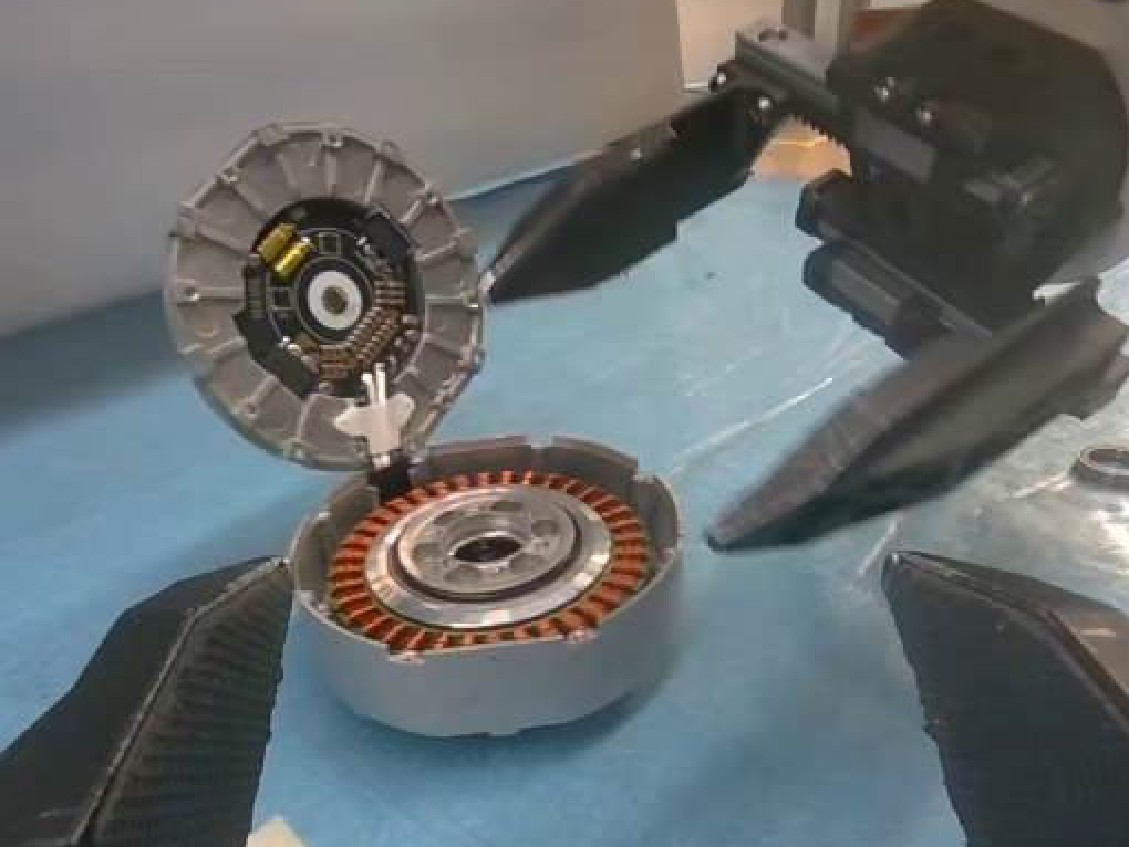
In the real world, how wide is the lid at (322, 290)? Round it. 8 centimeters
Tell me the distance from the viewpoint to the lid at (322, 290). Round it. 23 centimeters
